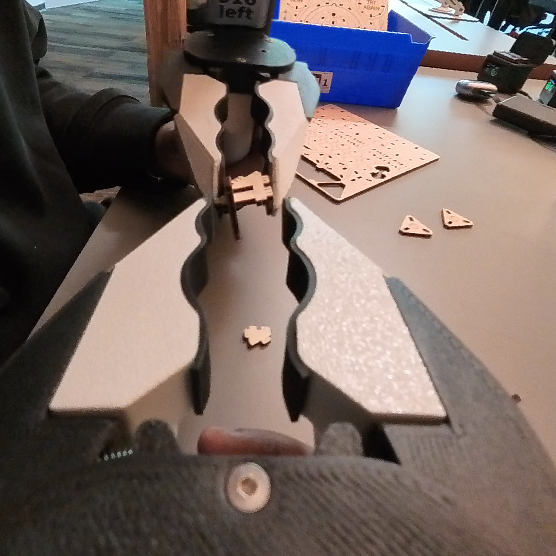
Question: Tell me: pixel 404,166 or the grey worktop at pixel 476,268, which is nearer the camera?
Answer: The grey worktop at pixel 476,268.

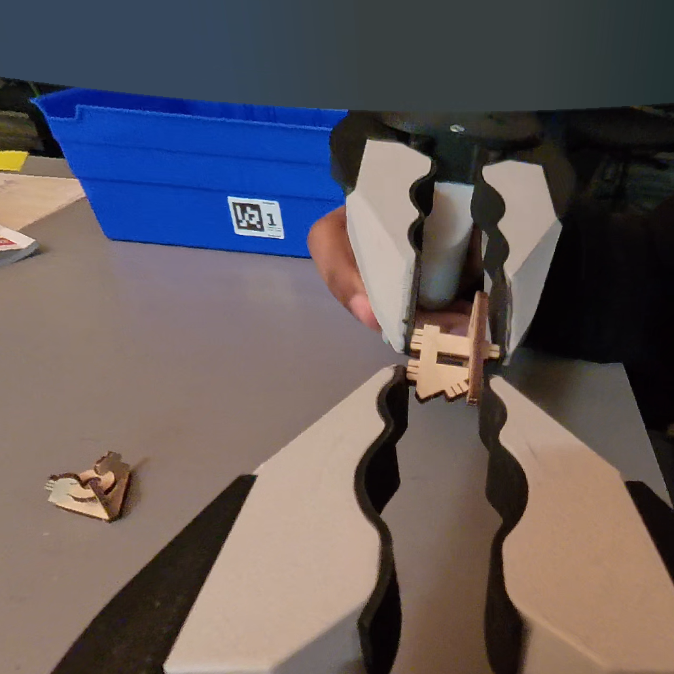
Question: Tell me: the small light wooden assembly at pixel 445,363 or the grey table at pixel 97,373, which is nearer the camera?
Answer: The small light wooden assembly.

